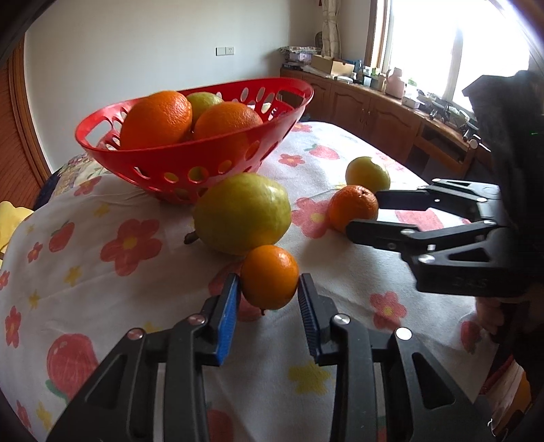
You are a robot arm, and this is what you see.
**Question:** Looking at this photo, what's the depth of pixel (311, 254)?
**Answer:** Roughly 16.4 centimeters.

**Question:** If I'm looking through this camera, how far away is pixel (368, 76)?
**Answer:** Roughly 126.7 centimeters.

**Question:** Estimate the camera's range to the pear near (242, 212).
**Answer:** Roughly 12.5 centimeters.

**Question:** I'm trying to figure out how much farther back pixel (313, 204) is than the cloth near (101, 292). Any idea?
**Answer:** Roughly 8.5 centimeters.

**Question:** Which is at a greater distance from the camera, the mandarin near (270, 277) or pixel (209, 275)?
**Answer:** Pixel (209, 275).

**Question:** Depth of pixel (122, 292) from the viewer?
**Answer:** Roughly 12.5 centimeters.

